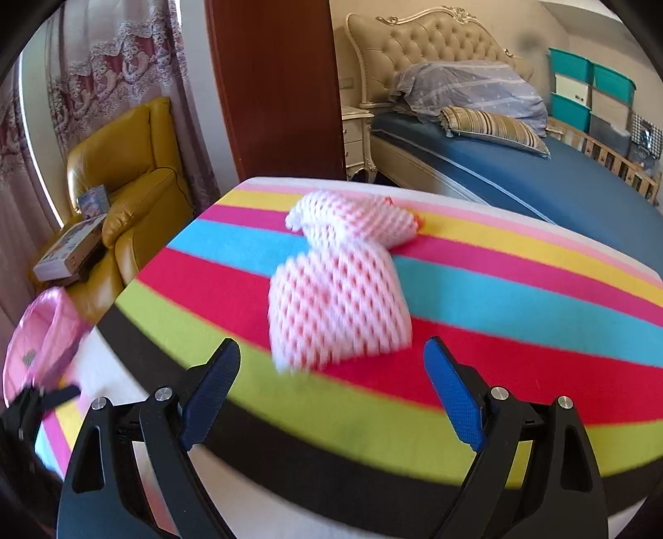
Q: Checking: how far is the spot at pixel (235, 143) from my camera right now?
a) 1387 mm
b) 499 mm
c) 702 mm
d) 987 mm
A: b) 499 mm
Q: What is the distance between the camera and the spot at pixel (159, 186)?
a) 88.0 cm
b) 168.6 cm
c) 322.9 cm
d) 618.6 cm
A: a) 88.0 cm
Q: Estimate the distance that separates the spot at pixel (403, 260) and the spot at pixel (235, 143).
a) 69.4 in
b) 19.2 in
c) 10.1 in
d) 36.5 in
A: b) 19.2 in
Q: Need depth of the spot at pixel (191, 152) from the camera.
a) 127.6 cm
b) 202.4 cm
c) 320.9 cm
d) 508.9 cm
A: a) 127.6 cm
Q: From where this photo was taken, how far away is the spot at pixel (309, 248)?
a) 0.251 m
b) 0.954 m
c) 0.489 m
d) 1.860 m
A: a) 0.251 m
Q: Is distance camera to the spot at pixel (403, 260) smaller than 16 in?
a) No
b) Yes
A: b) Yes
